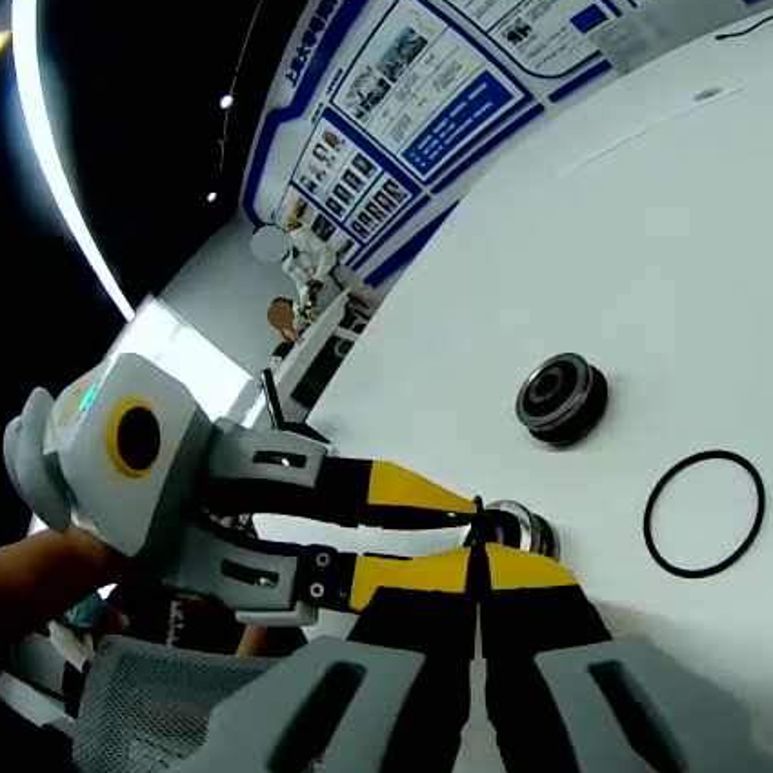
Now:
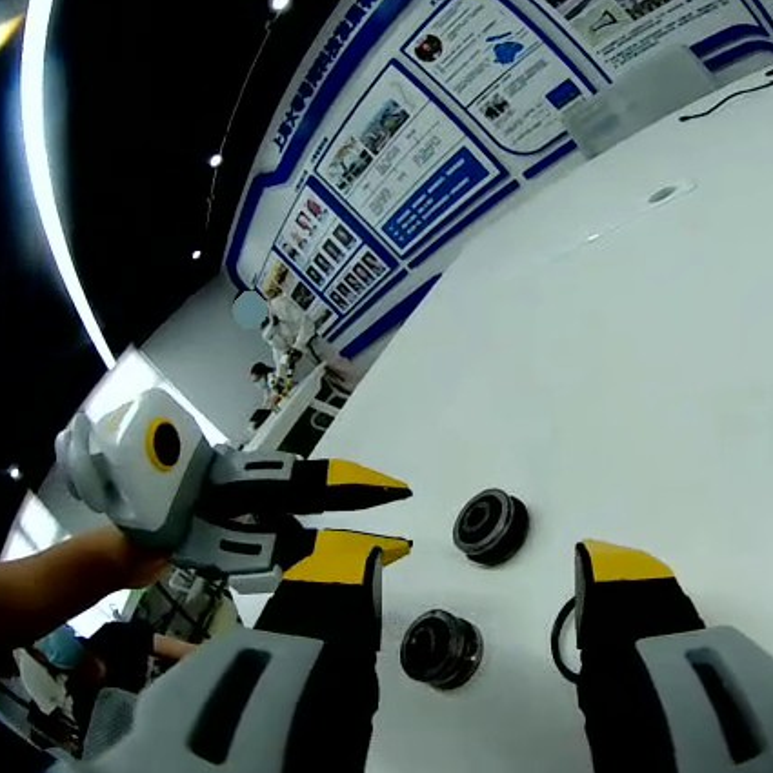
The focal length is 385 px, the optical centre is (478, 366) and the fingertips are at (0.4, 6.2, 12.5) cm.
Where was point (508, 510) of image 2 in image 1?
[586, 375]
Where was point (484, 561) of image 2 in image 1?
[557, 439]
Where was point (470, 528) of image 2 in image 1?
[538, 398]
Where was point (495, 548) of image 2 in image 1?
[571, 420]
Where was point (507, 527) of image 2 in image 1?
[585, 394]
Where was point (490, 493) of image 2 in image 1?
[561, 358]
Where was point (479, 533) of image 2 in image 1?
[550, 404]
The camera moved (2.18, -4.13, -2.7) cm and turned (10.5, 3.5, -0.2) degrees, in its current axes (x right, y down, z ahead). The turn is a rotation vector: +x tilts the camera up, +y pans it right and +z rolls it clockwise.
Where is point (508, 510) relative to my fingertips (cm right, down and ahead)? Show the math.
In image 1: (586, 375)
Lens distortion: too large to triangulate
Depth ≈ 19.3 cm
Right of the camera ≈ 1.6 cm
Down from the camera ≈ 7.6 cm
From the fingertips = (right, down, depth) - fingertips = (1.6, 7.6, 19.3) - (0.4, 6.2, 12.5) = (1.2, 1.4, 6.8) cm
Would the fingertips close on that exact spot? no
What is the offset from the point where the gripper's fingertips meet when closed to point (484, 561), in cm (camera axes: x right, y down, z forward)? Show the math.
In image 1: (557, 439)
Lens distortion: large, but it has little effect on this depth
Corrected for the turn = (557, 439) rotated by (-10.5, -3.5, 0.2) degrees = (536, 515)
Disparity in x = 536 - 484 = 52 px
Pixels from centre = 536 - 478 = 58 px
Depth = (focal length × move right - pixels from centre × move ahead) / disparity = (385 × 2.18 - 58 × (-2.7)) / 52 = (839.3 - (-156.6)) / 52 = 995.9 / 52 = 19.2 cm
Right of the camera ≈ 0.4 cm
Down from the camera ≈ 10.7 cm
From the fingertips = (right, down, depth) - fingertips = (0.4, 10.7, 19.2) - (0.4, 6.2, 12.5) = (0.0, 4.5, 6.7) cm
Would the fingertips close on that exact spot? no
